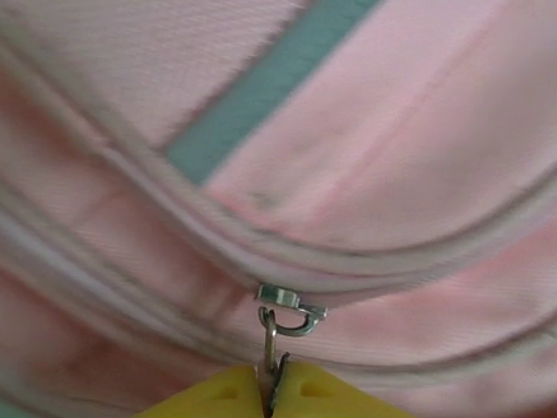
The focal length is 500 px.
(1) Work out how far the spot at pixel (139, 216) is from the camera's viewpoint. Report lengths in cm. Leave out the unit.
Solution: 9.8
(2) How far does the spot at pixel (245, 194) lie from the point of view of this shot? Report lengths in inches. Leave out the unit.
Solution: 3.7
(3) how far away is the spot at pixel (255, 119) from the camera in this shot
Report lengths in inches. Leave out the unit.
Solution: 3.7
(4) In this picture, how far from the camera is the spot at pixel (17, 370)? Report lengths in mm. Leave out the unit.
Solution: 104
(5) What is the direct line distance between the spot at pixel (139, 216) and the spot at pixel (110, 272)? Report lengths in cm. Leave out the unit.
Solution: 1.2
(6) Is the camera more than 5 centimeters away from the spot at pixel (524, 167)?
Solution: yes
